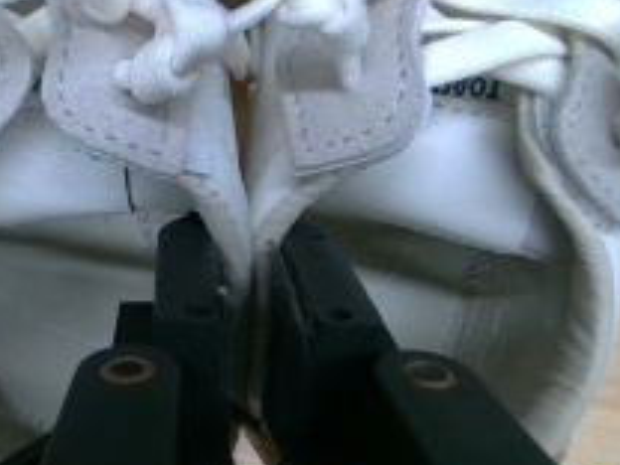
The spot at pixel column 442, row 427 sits 66 millimetres from the camera.
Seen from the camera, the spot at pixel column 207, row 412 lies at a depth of 75 millimetres.
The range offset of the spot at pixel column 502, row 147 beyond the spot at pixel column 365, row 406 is 26 millimetres.
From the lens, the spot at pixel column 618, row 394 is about 211 millimetres away.
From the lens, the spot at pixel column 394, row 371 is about 75 millimetres away.
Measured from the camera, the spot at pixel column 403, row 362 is 77 millimetres away.
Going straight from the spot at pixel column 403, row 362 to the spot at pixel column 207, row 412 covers 23 millimetres.
